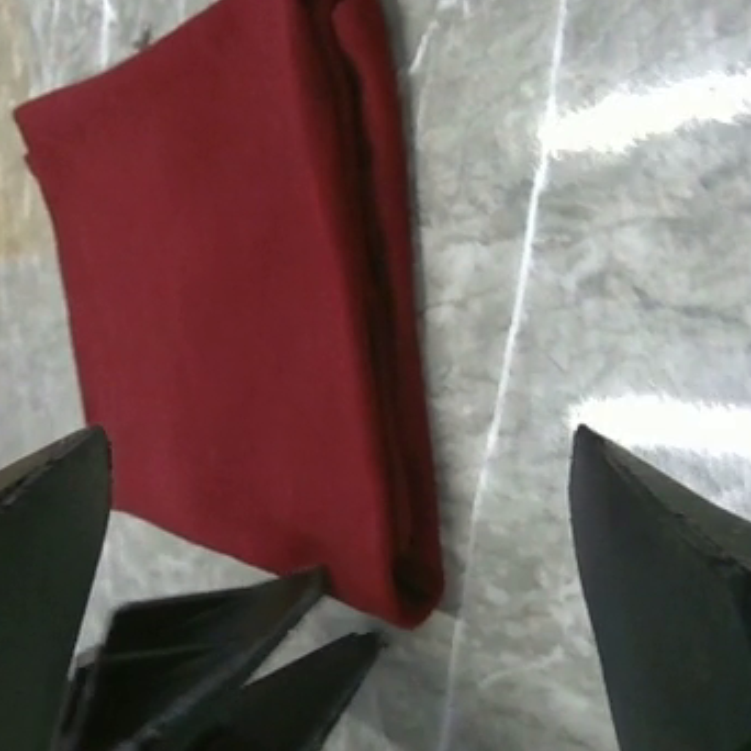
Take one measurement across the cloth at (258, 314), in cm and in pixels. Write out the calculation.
Actual size ≈ 19.5 cm
Opposite edges: (189, 22), (317, 563)
Size in the image = sqrt((317 - 189)^2 + (563 - 22)^2) = 556 px
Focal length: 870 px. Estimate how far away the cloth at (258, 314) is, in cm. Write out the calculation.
Distance = focal length * actual size / size in the image = 870 * 19.5 / 556 = 30.5 cm
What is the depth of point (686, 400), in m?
0.21
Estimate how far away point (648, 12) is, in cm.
19.2
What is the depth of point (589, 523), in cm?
13.6
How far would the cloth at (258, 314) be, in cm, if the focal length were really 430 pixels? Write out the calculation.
Distance = focal length * actual size / size in the image = 430 * 19.5 / 556 = 15.1 cm
